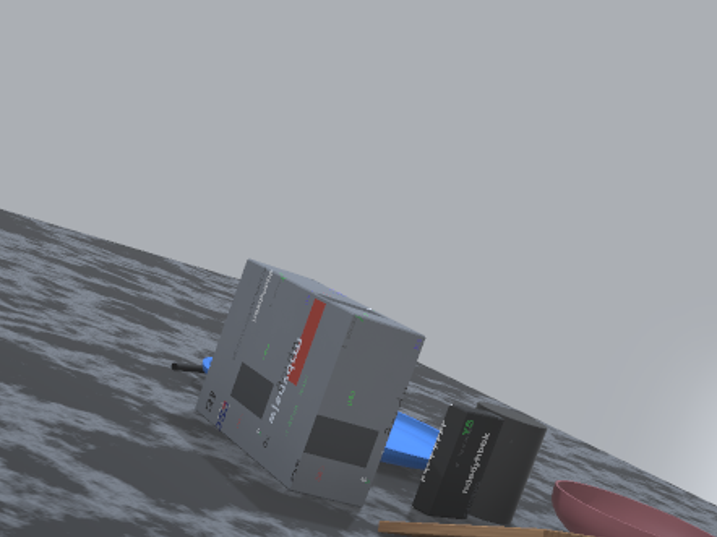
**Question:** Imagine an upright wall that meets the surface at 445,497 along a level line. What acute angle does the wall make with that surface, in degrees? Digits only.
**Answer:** 1

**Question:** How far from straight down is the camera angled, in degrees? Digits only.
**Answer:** 88

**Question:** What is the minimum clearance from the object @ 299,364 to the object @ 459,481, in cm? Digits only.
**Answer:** 4

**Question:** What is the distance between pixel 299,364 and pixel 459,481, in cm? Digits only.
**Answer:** 11

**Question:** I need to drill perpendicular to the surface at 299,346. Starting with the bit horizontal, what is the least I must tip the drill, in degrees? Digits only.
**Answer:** 0

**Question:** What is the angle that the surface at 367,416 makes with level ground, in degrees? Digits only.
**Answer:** 90

